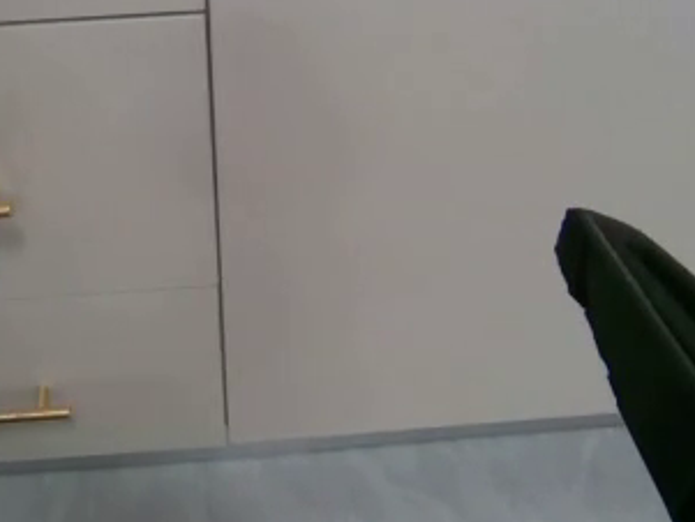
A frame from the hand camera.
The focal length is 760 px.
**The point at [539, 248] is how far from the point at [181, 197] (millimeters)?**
284 millimeters

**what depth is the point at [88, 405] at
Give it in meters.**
0.646 meters

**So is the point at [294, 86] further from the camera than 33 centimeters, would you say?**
yes

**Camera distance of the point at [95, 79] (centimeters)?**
42.2 centimeters

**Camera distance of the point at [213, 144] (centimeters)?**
47.7 centimeters

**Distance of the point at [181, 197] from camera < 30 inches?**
yes

